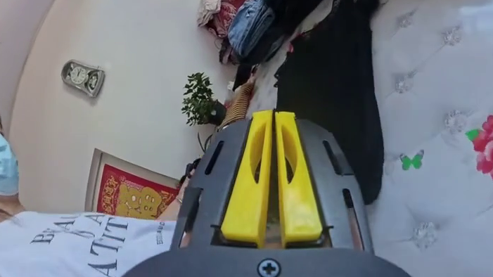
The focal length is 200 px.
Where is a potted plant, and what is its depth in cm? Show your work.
Pixel: (198, 106)
Edges: (203, 123), (204, 74)
Size in the image = sqrt((204 - 203)^2 + (123 - 74)^2) = 49 px
Real size: about 42.0 cm
Distance from the camera = focal length * real size / size in the image = 200 * 42.0 / 49 = 171.4 cm
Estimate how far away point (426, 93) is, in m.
0.26
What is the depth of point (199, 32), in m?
1.99
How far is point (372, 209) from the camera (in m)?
0.28
